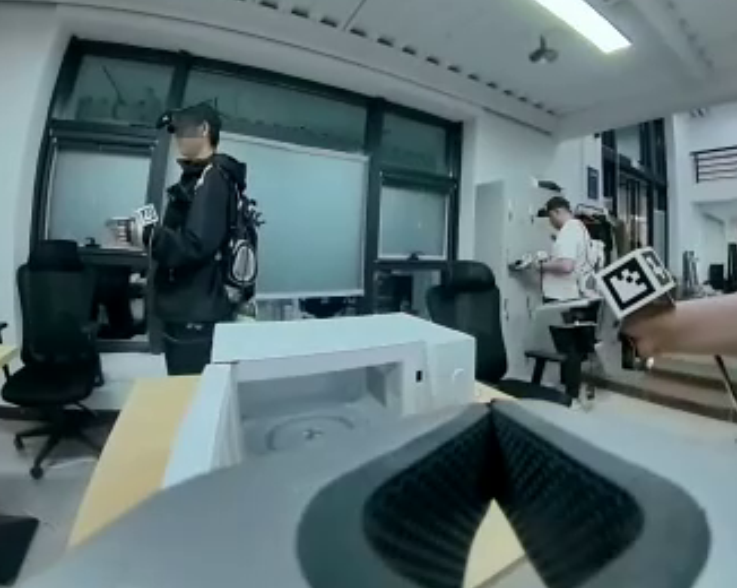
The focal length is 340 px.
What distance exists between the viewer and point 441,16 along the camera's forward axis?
6.769 ft

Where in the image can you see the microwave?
[335, 378]

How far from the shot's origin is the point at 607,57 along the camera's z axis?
2.011 m

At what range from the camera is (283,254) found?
3058 mm

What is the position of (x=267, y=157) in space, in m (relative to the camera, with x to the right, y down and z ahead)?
(-0.901, -1.118, 2.885)

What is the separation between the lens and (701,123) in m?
4.176

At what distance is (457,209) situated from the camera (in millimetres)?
3496

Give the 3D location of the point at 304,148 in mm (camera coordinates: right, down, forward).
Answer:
(-620, -1249, 2964)

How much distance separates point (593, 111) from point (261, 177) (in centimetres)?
359.5

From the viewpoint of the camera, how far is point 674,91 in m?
2.018

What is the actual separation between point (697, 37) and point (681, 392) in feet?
9.984

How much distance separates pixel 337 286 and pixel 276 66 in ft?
6.483

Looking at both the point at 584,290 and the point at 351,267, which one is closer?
the point at 584,290

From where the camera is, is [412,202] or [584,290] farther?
[412,202]

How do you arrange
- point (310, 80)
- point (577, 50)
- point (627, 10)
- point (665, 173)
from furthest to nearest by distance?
point (665, 173) > point (310, 80) > point (577, 50) > point (627, 10)

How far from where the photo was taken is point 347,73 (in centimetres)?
266.3

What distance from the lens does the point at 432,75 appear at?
2.807 meters

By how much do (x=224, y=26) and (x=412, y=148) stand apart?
2.052 metres
